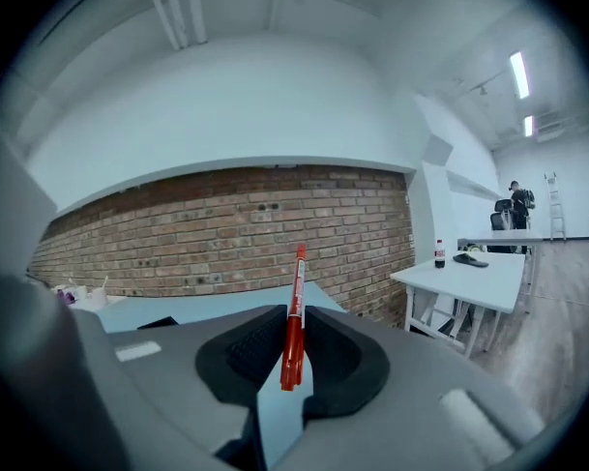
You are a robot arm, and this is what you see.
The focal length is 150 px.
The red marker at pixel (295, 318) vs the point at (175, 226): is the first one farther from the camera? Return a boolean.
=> false
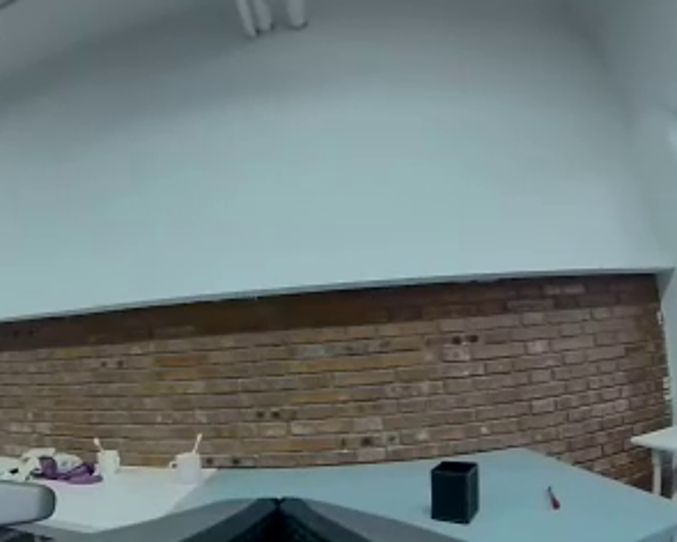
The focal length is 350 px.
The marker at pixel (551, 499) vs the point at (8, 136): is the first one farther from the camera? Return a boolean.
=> false
